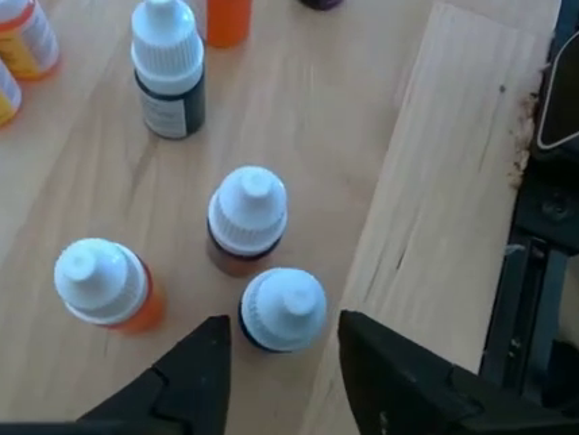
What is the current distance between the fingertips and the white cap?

About 25 mm straight-line.

